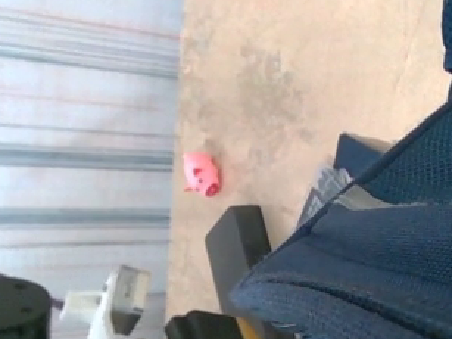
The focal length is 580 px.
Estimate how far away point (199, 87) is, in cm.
60.5
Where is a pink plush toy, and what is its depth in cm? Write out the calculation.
Pixel: (202, 173)
Opposite edges: (200, 152), (204, 195)
Apparent size = sqrt((204 - 200)^2 + (195 - 152)^2) = 43 px
Physical size: about 4.2 cm
Depth = focal length * physical size / apparent size = 580 * 4.2 / 43 = 56.7 cm
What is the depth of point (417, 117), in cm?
34.0
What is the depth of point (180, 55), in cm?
64.8
